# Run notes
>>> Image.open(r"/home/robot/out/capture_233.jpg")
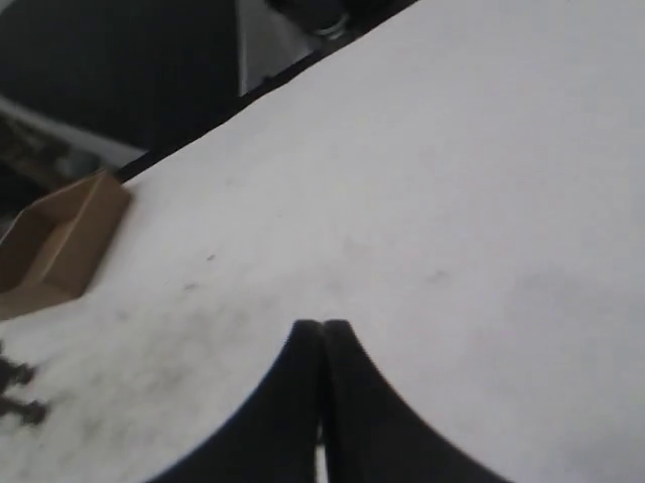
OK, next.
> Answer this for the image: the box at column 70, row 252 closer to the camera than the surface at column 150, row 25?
Yep.
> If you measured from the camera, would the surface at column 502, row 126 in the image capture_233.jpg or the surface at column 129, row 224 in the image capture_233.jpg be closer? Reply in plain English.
Pretty sure it's the surface at column 502, row 126 in the image capture_233.jpg.
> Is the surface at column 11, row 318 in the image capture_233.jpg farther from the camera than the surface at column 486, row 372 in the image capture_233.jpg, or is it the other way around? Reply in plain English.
The surface at column 11, row 318 in the image capture_233.jpg is deeper.
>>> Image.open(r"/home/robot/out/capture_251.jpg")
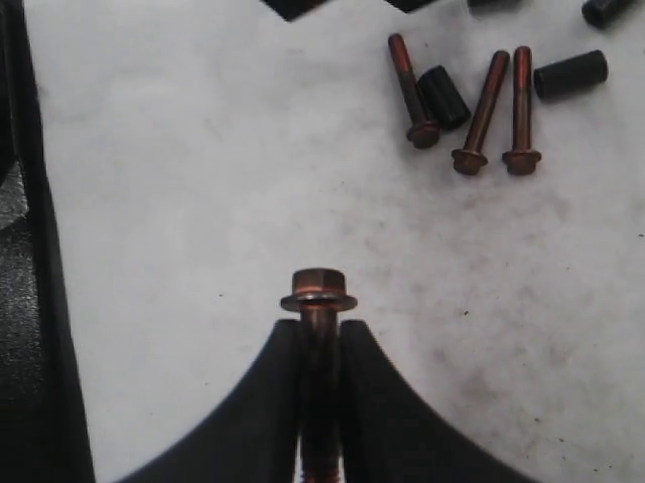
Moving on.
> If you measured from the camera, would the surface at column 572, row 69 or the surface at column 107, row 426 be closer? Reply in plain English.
The nearer one is the surface at column 572, row 69.
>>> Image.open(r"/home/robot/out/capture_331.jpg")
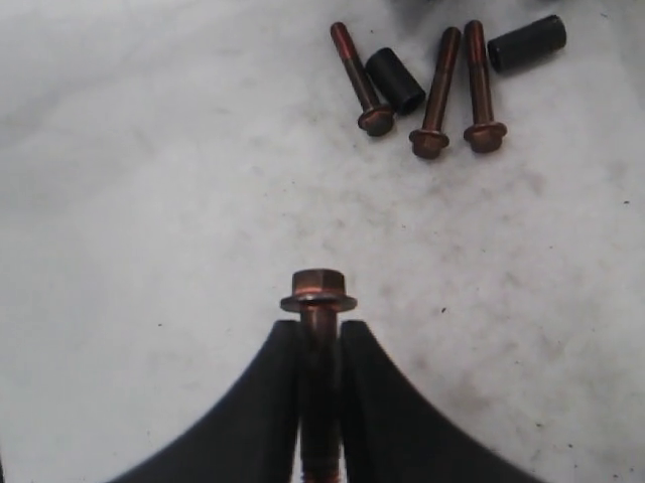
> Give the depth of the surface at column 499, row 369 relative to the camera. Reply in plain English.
Approximately 0.231 meters.
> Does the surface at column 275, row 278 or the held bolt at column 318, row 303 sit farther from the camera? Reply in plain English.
The surface at column 275, row 278 is more distant.
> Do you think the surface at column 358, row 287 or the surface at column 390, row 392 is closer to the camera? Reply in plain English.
I'd say the surface at column 390, row 392.
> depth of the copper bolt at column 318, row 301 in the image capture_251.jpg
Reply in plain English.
The depth is 0.110 meters.
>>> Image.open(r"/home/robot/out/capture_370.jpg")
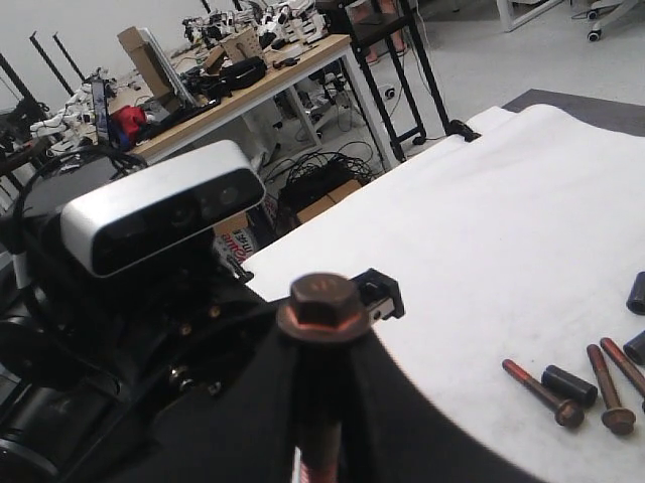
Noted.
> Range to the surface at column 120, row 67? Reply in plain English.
Approximately 3.962 meters.
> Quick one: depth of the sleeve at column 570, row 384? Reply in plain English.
Roughly 0.359 meters from the viewpoint.
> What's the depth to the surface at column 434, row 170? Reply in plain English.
It's about 0.721 meters away.
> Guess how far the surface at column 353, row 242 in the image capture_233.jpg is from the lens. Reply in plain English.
Depth: 0.322 meters.
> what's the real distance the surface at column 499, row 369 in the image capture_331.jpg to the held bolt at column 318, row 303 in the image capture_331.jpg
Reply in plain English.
Somewhere around 0.155 meters.
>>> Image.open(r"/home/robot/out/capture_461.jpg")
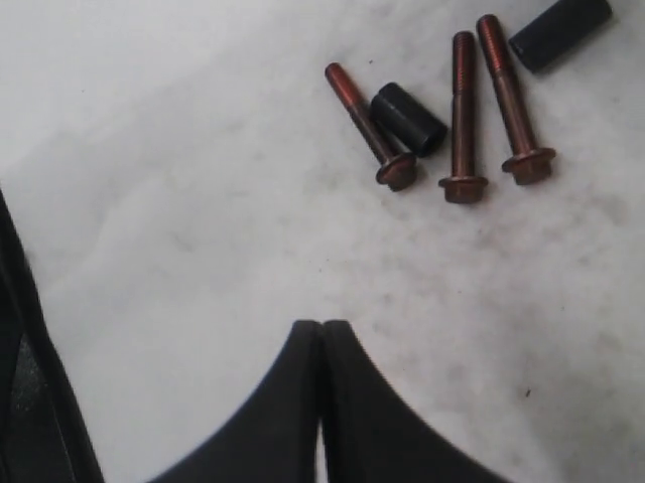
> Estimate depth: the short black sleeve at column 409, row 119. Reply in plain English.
Roughly 0.211 meters.
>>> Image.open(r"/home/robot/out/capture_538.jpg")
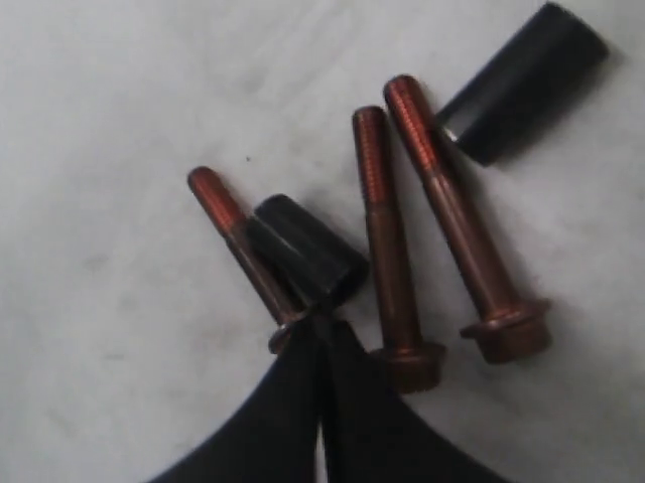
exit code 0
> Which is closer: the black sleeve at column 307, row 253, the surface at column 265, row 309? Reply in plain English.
Going with the black sleeve at column 307, row 253.
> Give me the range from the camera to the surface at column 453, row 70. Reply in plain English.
The surface at column 453, row 70 sits about 0.126 meters away.
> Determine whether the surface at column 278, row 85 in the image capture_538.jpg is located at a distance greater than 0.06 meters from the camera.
Yep.
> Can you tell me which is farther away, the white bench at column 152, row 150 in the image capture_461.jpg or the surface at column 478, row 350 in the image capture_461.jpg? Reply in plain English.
The white bench at column 152, row 150 in the image capture_461.jpg is farther.
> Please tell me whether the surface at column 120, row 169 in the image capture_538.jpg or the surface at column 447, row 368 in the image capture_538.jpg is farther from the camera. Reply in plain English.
My answer is the surface at column 120, row 169 in the image capture_538.jpg.
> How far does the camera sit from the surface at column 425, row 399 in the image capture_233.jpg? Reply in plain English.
About 0.229 meters from the camera.
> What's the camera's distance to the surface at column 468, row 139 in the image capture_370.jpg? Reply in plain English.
Maybe 0.749 meters.
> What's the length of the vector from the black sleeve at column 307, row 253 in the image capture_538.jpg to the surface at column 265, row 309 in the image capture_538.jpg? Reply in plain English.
0.034 meters
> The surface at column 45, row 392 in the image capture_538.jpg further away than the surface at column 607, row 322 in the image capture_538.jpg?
Yep.
